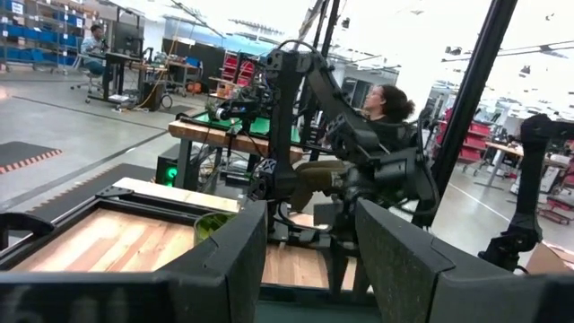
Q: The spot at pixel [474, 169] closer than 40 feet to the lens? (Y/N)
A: Y
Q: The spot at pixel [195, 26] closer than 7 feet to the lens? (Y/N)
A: N
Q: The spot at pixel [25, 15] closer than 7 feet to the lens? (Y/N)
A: N
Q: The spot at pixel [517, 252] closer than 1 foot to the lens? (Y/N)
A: N
